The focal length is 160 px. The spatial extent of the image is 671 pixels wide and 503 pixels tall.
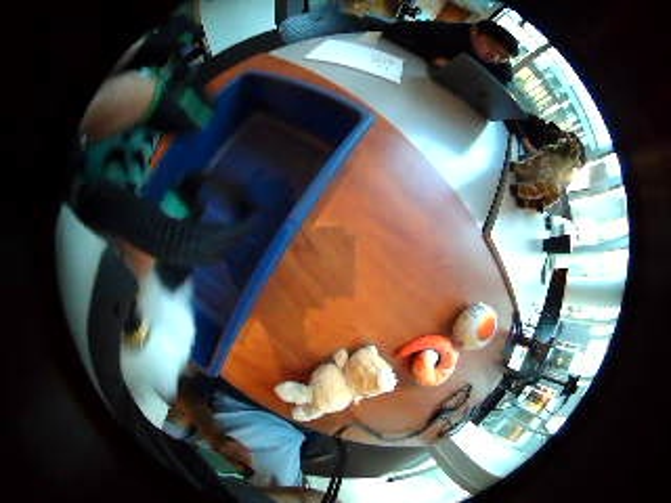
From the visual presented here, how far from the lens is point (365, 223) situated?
0.826 feet

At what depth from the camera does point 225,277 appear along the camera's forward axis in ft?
0.67

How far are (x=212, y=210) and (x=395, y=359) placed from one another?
0.42 m

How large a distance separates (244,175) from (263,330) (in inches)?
9.86

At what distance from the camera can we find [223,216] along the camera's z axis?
20.7 cm

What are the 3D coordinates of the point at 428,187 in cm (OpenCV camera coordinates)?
(17.3, -10.8, 27.6)

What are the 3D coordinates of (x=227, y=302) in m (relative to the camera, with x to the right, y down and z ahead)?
(-0.175, 0.094, 0.203)

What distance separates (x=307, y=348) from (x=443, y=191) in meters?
0.39

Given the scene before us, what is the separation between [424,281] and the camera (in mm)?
265

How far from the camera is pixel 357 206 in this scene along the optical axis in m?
0.25

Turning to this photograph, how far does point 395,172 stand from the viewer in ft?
0.87

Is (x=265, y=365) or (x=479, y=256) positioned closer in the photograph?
(x=265, y=365)

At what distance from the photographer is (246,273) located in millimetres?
210

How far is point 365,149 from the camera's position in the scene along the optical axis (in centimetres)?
25.8

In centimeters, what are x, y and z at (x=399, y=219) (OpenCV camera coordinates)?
(10.1, -4.0, 26.2)

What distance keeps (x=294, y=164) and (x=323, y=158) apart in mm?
48

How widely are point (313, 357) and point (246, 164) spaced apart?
339mm

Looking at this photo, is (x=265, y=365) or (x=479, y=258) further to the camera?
(x=479, y=258)

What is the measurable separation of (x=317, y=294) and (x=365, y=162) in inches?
9.25

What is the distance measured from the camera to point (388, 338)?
25.0 centimetres
